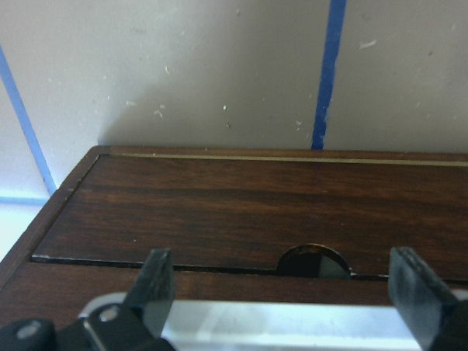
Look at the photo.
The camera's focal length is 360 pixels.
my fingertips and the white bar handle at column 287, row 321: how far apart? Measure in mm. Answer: Looks like 34 millimetres.
